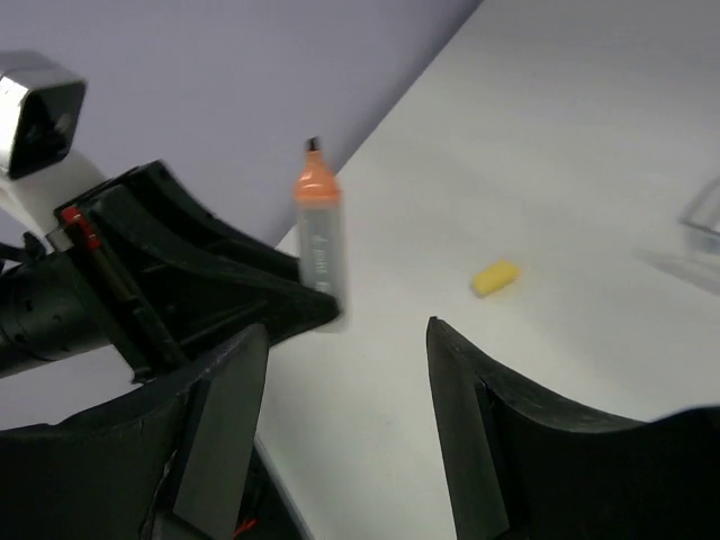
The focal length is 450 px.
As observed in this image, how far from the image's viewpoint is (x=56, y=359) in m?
0.234

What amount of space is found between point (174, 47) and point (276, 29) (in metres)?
0.130

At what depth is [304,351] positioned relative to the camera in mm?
546

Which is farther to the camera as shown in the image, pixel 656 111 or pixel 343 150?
pixel 343 150

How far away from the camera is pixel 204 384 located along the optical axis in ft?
0.302

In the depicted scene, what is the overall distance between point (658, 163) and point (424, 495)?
1.229ft

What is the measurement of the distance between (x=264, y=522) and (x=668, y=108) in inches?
23.06

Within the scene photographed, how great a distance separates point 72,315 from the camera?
21.3 cm

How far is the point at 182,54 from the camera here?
51.9cm

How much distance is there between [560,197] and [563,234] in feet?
0.149

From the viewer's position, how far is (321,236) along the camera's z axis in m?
0.215

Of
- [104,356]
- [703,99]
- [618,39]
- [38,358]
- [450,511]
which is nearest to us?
[38,358]

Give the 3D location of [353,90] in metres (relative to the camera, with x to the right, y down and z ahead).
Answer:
(-0.013, -0.275, 0.666)

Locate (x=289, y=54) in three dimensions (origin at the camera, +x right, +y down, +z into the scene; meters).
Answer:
(-0.097, -0.292, 0.589)

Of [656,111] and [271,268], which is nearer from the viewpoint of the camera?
[271,268]

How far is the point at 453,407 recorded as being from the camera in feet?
0.350

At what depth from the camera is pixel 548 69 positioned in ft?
1.780

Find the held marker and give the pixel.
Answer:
(317, 242)
